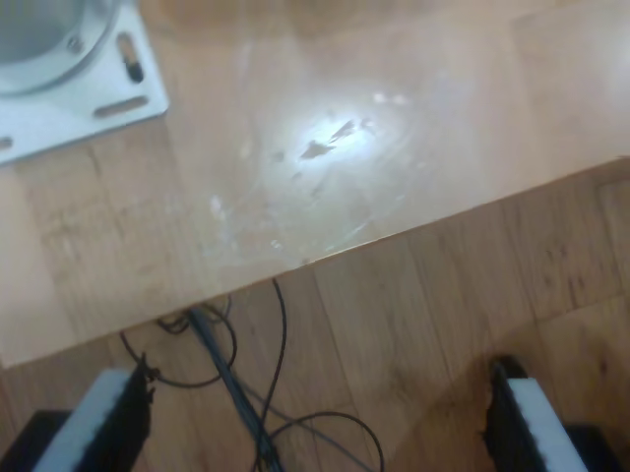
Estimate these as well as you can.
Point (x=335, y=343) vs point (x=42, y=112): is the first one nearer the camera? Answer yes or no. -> No
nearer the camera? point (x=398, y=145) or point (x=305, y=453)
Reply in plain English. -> In this photo, of point (x=398, y=145) and point (x=305, y=453), the one closer to the camera is point (x=398, y=145).
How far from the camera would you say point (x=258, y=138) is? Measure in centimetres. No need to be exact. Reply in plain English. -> The camera is separated from point (x=258, y=138) by 36 cm.
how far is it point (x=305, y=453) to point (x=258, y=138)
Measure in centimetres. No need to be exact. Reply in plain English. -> From point (x=305, y=453) to point (x=258, y=138) it is 101 cm.
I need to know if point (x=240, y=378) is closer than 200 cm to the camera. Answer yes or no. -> Yes
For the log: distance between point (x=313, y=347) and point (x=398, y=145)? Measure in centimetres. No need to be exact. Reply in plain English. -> The 3D distance between point (x=313, y=347) and point (x=398, y=145) comes to 91 cm.
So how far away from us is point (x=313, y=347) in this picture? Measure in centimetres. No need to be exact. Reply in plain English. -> Point (x=313, y=347) appears at a camera distance of 122 cm.
